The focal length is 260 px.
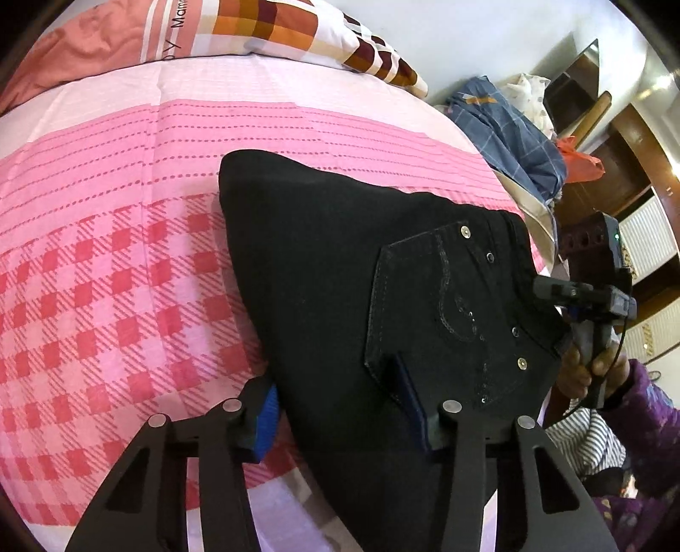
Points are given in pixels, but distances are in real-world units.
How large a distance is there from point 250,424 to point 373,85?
53.7 centimetres

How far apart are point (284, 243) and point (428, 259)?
86 mm

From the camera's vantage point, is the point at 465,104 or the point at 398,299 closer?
the point at 398,299

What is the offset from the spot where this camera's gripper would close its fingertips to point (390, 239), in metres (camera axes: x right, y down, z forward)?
(0.028, -0.061, 0.011)

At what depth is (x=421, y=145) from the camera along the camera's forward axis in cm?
33.4

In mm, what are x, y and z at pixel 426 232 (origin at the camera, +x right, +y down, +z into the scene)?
(55, -35, 157)

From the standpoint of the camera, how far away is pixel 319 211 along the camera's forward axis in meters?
0.124

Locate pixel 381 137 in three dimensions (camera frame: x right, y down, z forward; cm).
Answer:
(5.0, -18.5, 28.2)

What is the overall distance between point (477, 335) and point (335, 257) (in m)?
0.103

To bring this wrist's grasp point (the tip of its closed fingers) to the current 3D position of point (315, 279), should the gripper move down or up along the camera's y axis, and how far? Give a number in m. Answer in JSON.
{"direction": "up", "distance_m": 0.038}

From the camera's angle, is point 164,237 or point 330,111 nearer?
point 164,237

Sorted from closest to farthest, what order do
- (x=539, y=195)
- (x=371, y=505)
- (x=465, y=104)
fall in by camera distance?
(x=371, y=505) → (x=539, y=195) → (x=465, y=104)

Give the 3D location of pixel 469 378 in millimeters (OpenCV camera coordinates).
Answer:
(76, 54, 134)

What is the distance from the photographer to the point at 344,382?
0.347ft

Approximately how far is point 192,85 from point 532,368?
1.349ft

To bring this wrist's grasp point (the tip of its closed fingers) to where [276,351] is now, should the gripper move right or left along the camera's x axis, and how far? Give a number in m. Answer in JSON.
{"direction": "left", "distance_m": 0.026}

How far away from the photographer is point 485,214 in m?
0.188

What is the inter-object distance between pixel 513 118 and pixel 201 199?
939 mm

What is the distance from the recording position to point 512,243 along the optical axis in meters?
0.191

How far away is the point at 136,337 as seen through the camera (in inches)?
3.63

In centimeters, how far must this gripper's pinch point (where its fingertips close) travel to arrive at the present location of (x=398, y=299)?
4.1

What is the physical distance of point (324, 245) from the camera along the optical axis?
12.1 cm

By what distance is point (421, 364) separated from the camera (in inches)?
4.89

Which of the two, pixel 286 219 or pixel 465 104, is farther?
pixel 465 104

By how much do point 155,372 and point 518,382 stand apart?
0.219 m

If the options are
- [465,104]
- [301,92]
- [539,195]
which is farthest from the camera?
[465,104]

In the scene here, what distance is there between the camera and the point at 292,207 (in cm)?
11.9
